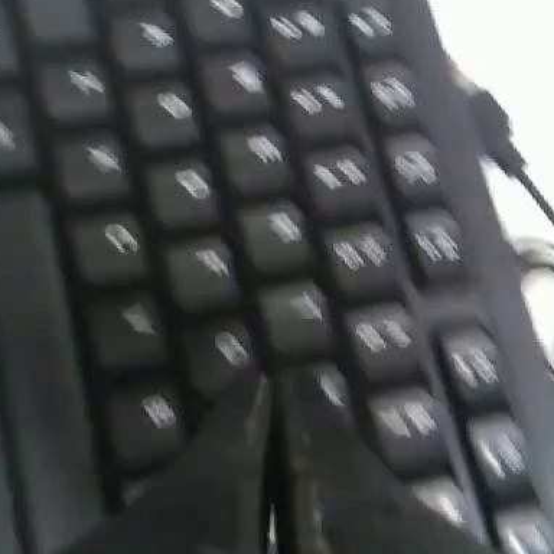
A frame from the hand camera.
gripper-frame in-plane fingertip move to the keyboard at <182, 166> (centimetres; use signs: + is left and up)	[2.0, 3.6]
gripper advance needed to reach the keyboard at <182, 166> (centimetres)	6.2
